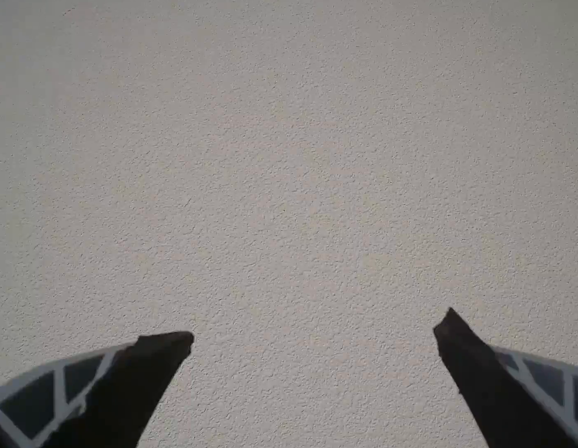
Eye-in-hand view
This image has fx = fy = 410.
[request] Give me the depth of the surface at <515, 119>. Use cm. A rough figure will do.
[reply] 48 centimetres.
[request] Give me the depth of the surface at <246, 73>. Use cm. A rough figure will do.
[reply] 49 centimetres.
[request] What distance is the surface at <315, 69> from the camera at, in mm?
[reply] 497 millimetres.
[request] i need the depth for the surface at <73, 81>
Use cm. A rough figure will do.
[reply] 48 centimetres.
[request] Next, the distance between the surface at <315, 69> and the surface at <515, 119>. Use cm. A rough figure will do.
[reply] 26 centimetres.
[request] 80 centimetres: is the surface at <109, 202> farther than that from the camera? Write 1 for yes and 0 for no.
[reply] 0
